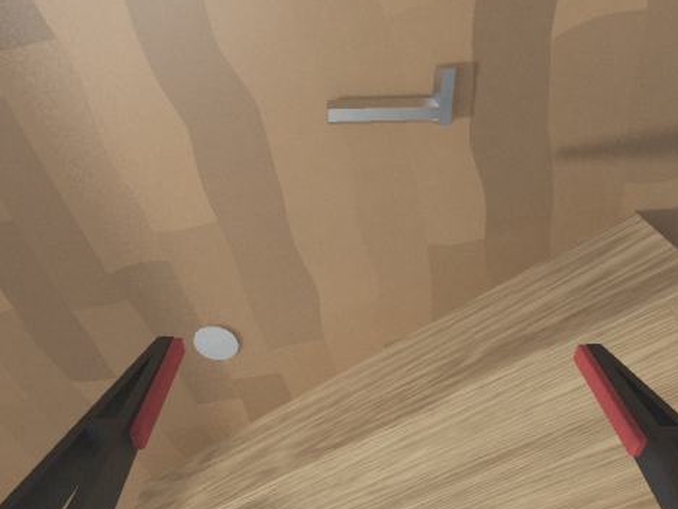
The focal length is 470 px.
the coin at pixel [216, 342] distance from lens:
232 millimeters
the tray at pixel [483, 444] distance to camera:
269 millimeters
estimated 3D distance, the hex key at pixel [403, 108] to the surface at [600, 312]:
102 millimeters
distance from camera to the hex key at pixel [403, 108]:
165 millimeters
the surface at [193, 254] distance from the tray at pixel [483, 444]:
194 millimeters
